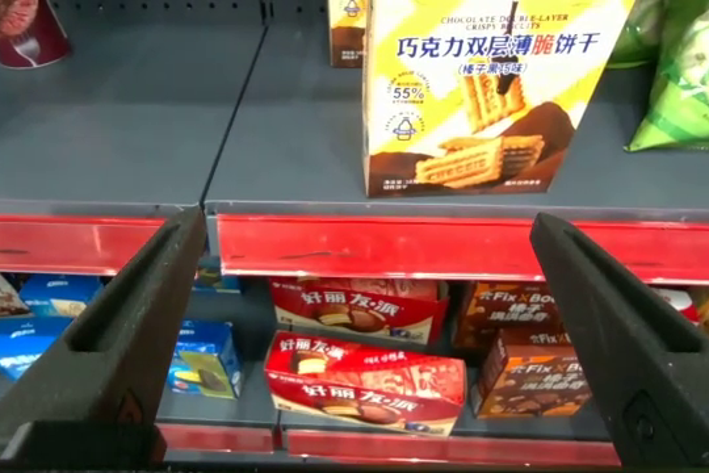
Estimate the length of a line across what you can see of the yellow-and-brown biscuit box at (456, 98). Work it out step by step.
Physical span ≈ 12.2 cm
Edge pixels: (364, 98), (590, 98)
Span in pixels = 590 - 364 = 226 px
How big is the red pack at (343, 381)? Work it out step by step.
Physical span ≈ 24.2 cm
Edge pixels: (265, 368), (463, 401)
Span in pixels = sqrt((463 - 265)^2 + (401 - 368)^2) = 201 px
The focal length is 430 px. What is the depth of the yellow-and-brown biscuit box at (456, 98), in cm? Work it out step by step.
Distance from the camera = focal length * physical span / span in pixels = 430 * 12.2 / 226 = 23.2 cm
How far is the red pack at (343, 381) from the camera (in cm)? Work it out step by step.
Distance from the camera = focal length * physical span / span in pixels = 430 * 24.2 / 201 = 51.8 cm
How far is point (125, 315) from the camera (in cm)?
8.4
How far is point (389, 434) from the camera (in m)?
0.58
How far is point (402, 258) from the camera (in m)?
0.28
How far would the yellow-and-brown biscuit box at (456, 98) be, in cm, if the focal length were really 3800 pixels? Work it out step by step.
Distance from the camera = focal length * physical span / span in pixels = 3800 * 12.2 / 226 = 205.1 cm
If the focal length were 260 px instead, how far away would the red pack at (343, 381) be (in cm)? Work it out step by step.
Distance from the camera = focal length * physical span / span in pixels = 260 * 24.2 / 201 = 31.3 cm
